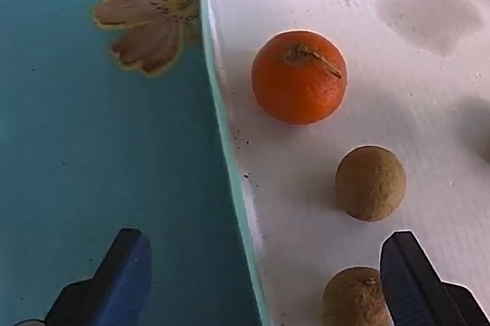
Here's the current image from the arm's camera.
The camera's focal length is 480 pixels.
<question>The orange @ (298, 69) — depth (mm)? Just the number.</question>
<answer>169</answer>
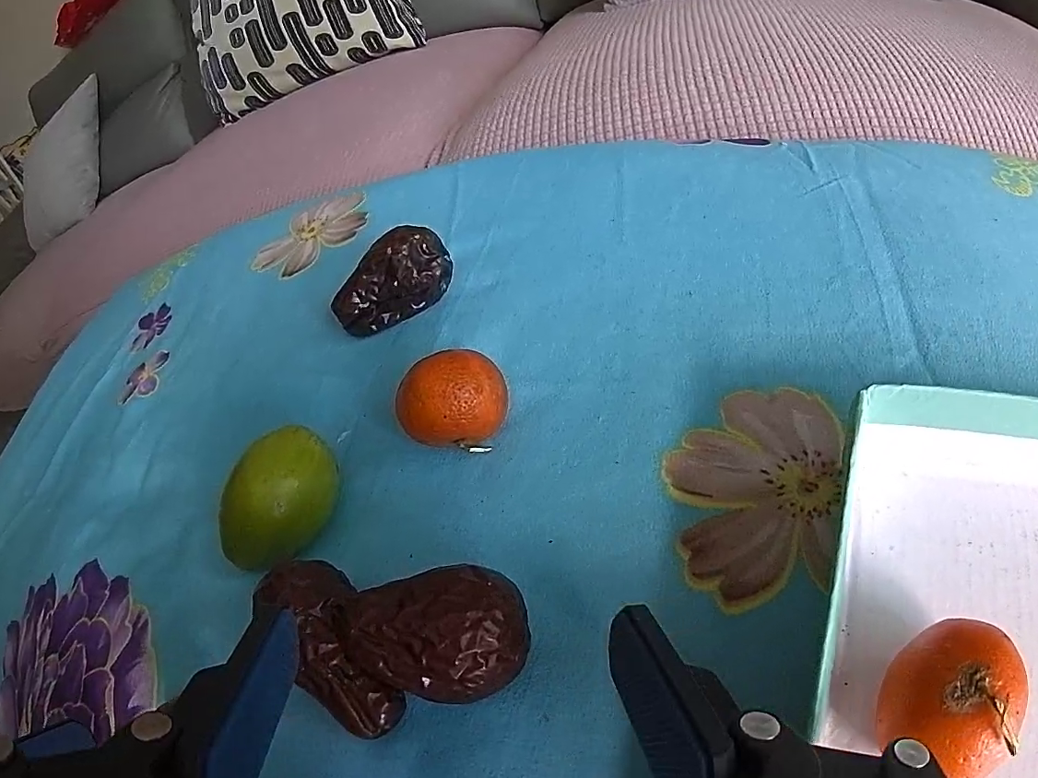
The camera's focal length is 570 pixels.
<question>The green fruit — depth (mm)? Just the number.</question>
<answer>179</answer>
